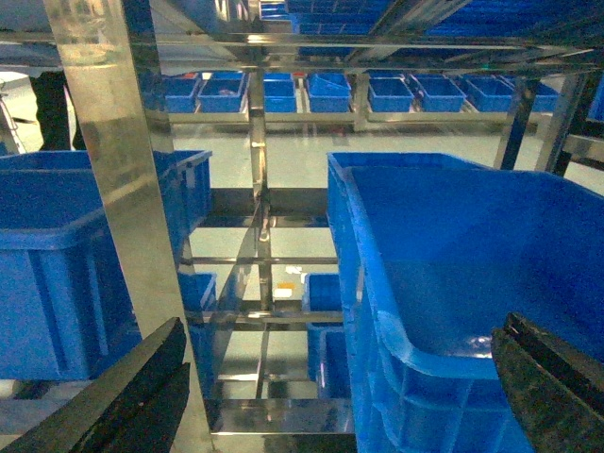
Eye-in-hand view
Q1. Depth comparison between the spot at (x=260, y=175) and the spot at (x=530, y=276): which is farther? Answer in a sentence.
A1. Looking at the spot at (x=260, y=175) and the spot at (x=530, y=276), the one further back is the spot at (x=260, y=175).

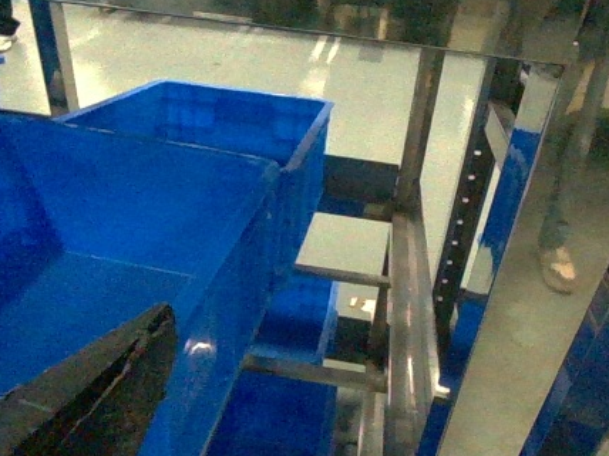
Q2. Depth comparison between the spot at (x=67, y=409) and the spot at (x=409, y=165): which is farther? Answer in a sentence.
A2. Looking at the spot at (x=67, y=409) and the spot at (x=409, y=165), the one further back is the spot at (x=409, y=165).

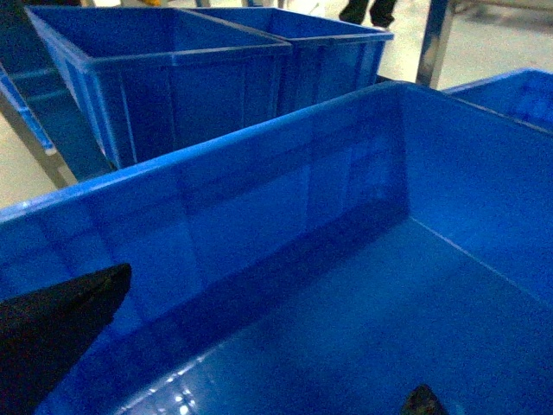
Q3. Depth comparison between the spot at (x=386, y=37) and the spot at (x=232, y=292): which is farther? Answer in a sentence.
A3. Looking at the spot at (x=386, y=37) and the spot at (x=232, y=292), the one further back is the spot at (x=386, y=37).

